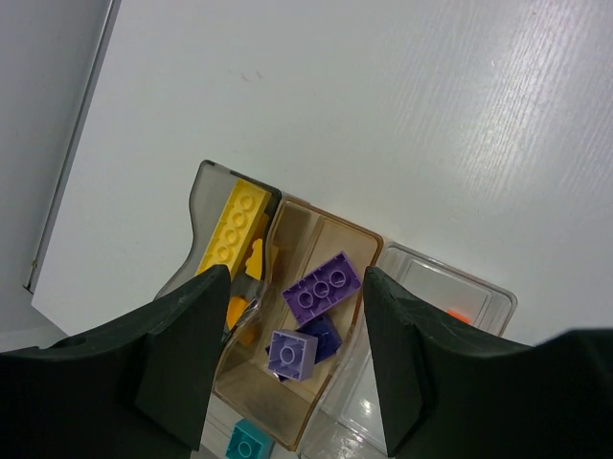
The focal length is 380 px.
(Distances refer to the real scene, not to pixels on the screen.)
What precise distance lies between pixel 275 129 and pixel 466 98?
163 millimetres

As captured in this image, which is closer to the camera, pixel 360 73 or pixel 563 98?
pixel 563 98

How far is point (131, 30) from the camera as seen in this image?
16.95 inches

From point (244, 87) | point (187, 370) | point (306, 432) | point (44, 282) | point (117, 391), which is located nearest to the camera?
point (117, 391)

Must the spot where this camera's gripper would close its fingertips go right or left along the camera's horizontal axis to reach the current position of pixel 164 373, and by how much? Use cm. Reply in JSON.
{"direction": "left", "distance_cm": 2.8}

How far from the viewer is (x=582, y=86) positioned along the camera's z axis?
245 mm

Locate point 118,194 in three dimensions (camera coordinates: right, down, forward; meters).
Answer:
(-0.220, -0.046, 0.429)

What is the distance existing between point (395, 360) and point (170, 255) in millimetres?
338

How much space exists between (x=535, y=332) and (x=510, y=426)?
24.3 cm

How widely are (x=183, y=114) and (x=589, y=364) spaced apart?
41.4 centimetres

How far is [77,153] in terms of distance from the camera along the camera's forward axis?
465 millimetres

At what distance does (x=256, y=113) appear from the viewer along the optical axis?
1.157 feet

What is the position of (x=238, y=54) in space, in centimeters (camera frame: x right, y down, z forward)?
(-6.9, -17.6, 36.4)

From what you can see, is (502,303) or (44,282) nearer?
(502,303)

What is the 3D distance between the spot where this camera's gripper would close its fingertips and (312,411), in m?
0.15

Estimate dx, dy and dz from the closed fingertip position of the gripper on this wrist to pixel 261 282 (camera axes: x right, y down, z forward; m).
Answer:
(-0.031, 0.021, 0.145)

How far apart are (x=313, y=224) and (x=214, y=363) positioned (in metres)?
0.20

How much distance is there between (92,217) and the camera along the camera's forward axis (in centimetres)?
44.6

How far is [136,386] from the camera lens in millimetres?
74

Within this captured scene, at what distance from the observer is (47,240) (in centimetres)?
51.5

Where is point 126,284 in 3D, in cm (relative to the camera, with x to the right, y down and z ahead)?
(-20.4, 5.6, 41.6)

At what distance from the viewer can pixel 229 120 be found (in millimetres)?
365

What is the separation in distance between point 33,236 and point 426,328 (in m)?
0.61

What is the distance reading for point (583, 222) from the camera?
0.793 ft

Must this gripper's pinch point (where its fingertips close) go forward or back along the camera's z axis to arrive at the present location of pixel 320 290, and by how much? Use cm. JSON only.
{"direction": "forward", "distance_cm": 14.6}

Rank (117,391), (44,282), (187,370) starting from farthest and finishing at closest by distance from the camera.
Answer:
(44,282) > (187,370) > (117,391)

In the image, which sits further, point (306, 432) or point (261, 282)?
point (261, 282)
